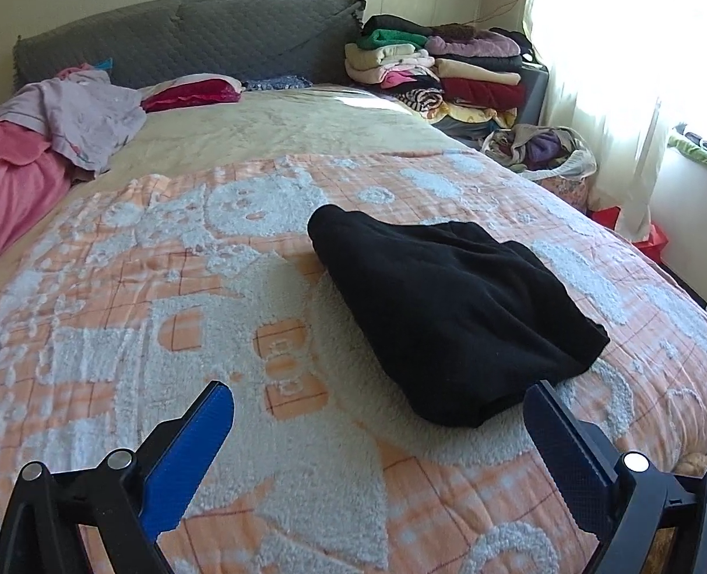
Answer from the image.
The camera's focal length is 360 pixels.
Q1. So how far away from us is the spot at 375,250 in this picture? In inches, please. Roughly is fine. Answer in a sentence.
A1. The depth of the spot at 375,250 is 12 inches.

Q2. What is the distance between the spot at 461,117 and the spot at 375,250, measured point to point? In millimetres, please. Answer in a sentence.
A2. The distance from the spot at 461,117 to the spot at 375,250 is 1625 millimetres.

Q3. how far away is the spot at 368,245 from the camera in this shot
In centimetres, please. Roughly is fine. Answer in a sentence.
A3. In camera coordinates, the spot at 368,245 has a depth of 32 centimetres.

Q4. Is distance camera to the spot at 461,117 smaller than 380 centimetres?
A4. Yes

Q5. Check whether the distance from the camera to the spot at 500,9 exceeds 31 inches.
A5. Yes

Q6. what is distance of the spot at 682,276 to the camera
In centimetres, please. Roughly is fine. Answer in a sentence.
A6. From where the picture was taken, the spot at 682,276 is about 113 centimetres away.

